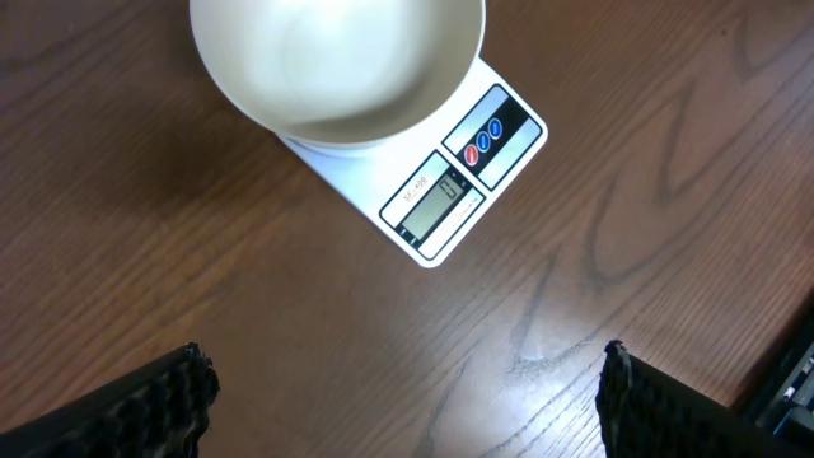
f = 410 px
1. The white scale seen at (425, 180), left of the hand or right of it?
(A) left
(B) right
B
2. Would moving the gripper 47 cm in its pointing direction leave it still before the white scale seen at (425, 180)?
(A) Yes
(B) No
B
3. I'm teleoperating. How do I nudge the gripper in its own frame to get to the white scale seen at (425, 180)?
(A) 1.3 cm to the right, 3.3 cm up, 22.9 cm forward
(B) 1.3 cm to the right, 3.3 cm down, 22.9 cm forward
B
